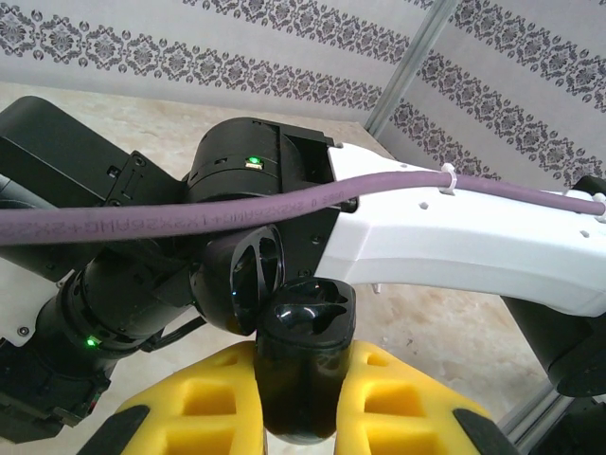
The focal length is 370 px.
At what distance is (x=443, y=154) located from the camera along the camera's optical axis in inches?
36.07

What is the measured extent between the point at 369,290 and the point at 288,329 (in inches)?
18.63

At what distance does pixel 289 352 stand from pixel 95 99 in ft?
2.205

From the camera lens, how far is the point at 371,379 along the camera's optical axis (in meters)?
0.071

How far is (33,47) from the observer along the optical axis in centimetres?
54.7

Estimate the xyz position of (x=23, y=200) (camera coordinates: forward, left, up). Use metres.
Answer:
(0.152, 0.113, 0.012)

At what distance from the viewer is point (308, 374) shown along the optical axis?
0.236 ft

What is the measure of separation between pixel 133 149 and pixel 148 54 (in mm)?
199

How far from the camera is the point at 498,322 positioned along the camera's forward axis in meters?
0.599

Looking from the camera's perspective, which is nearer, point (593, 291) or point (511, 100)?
point (593, 291)

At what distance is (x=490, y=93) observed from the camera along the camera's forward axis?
815 millimetres

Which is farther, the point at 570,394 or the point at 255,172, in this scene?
the point at 570,394

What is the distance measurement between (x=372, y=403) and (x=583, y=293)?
0.195 meters

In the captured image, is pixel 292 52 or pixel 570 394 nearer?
pixel 570 394

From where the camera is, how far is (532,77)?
74.8 cm

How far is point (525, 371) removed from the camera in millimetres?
539

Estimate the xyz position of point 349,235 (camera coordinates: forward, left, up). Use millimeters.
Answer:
(160, -23, -2)

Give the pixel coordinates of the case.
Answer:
(305, 332)

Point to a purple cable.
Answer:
[236,214]
